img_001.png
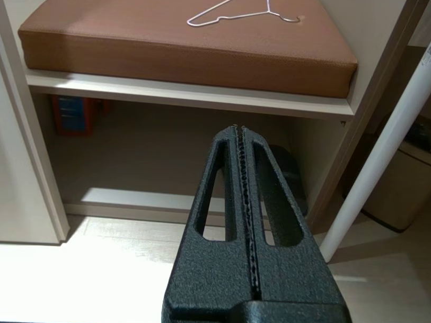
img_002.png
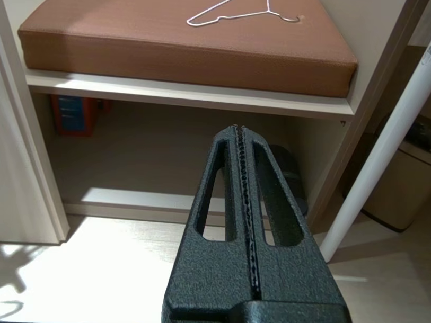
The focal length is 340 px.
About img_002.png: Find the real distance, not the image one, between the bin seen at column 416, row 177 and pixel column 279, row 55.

The direct distance between the bin seen at column 416, row 177 and pixel column 279, row 55 works out to 50 cm.

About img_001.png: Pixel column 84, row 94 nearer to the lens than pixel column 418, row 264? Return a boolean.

true

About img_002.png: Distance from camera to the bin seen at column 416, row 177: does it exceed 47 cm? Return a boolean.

true

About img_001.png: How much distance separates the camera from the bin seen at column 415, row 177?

The distance between the camera and the bin seen at column 415, row 177 comes out to 87 cm.

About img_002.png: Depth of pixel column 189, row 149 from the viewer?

The distance between the camera and pixel column 189, row 149 comes out to 109 cm.

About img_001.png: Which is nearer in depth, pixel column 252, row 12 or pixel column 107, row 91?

Looking at pixel column 252, row 12 and pixel column 107, row 91, the camera sits closer to pixel column 107, row 91.

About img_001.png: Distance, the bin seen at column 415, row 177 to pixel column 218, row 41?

The Euclidean distance from the bin seen at column 415, row 177 to pixel column 218, row 41 measures 61 cm.

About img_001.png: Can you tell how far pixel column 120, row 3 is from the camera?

The depth of pixel column 120, row 3 is 76 cm.

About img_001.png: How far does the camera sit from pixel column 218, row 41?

Pixel column 218, row 41 lies at roughly 67 cm from the camera.

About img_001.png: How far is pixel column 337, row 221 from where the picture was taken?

In camera coordinates, pixel column 337, row 221 has a depth of 79 cm.

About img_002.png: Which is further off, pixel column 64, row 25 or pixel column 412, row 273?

Between pixel column 64, row 25 and pixel column 412, row 273, the more distant from the lens is pixel column 412, row 273.

